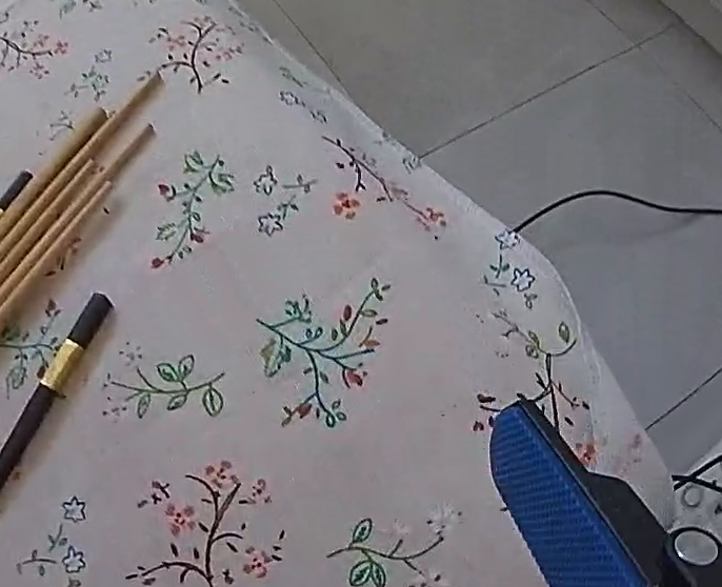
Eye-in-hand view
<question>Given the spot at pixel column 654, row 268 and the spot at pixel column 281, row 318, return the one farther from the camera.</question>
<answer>the spot at pixel column 654, row 268</answer>
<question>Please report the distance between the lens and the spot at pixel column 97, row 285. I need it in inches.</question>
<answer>approx. 9.4 in</answer>
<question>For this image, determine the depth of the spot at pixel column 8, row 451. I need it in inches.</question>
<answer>approx. 8.2 in</answer>
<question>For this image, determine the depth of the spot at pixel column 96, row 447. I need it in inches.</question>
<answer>approx. 8.3 in</answer>
